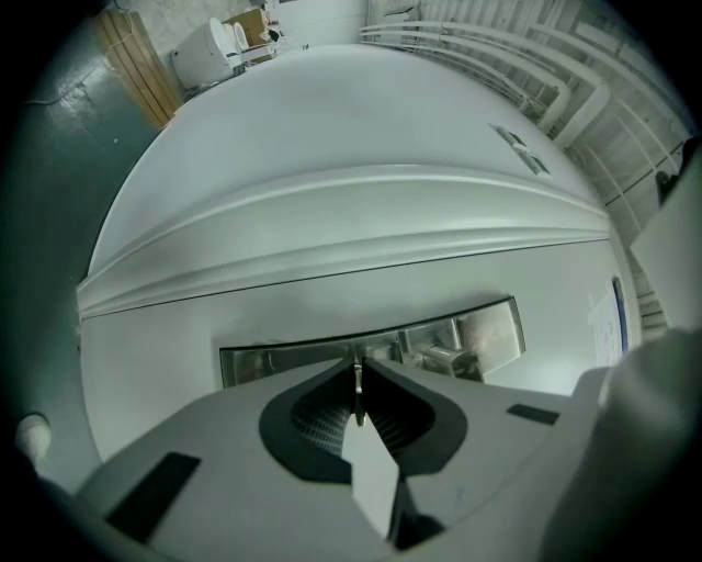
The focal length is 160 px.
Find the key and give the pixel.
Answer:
[357, 384]

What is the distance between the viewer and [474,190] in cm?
17.0

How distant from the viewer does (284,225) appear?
16.0 centimetres

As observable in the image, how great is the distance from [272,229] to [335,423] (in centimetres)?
17.3

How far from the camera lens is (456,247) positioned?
0.170m

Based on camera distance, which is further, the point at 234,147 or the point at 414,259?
the point at 234,147

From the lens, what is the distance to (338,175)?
0.163 m

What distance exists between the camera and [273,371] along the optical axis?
0.127m

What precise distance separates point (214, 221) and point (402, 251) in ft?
0.715

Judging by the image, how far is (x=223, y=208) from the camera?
0.508 ft

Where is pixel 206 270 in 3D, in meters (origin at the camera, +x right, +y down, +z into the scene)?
(-0.170, -0.010, 0.155)

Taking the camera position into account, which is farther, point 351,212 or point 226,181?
point 226,181

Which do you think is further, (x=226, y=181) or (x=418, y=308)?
(x=226, y=181)

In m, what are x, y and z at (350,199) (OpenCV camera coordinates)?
(-0.003, -0.084, 0.163)

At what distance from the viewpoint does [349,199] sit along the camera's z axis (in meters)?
0.163

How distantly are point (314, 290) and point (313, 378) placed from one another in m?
0.093

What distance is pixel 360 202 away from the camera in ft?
0.537

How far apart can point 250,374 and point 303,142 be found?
328 millimetres
